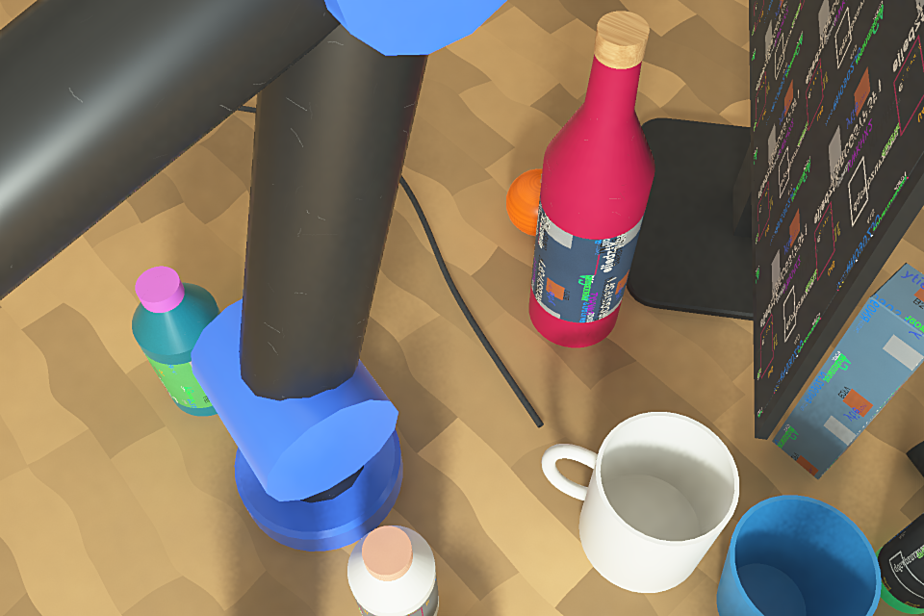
How far away from the viewer does the bottle at (x=394, y=574) sit in centimetres?
53.1 cm.

How far away from the viewer does the monitor at (x=804, y=185) sit in centimetres?
54.7 cm.

How far away from the viewer does the spot at pixel (x=603, y=63) sit in centimetres?
52.4 cm.

